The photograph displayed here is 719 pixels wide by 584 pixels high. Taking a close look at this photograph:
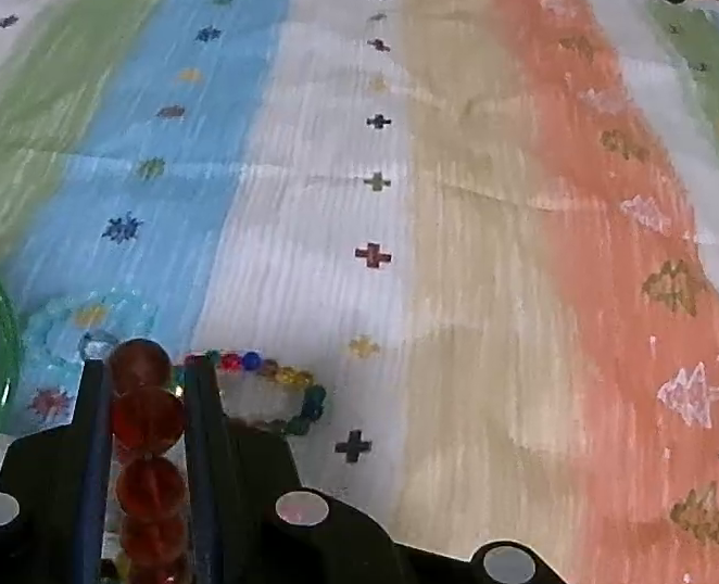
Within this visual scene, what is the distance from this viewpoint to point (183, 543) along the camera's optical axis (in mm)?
120

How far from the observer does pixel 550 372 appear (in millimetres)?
333

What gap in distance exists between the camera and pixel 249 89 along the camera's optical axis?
46.3 centimetres

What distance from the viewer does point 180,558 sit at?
122mm

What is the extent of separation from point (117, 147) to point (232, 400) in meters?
0.21

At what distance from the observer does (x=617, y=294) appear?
37.3cm

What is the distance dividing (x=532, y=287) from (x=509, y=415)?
8.3cm

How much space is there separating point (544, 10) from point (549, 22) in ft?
0.08

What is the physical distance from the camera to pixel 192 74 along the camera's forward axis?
470mm

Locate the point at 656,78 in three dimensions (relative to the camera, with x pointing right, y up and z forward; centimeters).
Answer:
(28.2, 17.8, 54.6)

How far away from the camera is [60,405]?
11.31 inches

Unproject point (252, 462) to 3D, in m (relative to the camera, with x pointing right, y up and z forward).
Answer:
(-0.015, -0.025, 0.094)

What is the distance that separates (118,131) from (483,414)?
0.30 meters

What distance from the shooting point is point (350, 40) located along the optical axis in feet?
1.71

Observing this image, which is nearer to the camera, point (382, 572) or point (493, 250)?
point (382, 572)

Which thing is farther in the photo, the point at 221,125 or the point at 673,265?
the point at 221,125

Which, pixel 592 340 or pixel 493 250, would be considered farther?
pixel 493 250

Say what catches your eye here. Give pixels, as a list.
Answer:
- multicoloured bead bracelet (273, 372)
- red bead bracelet (150, 471)
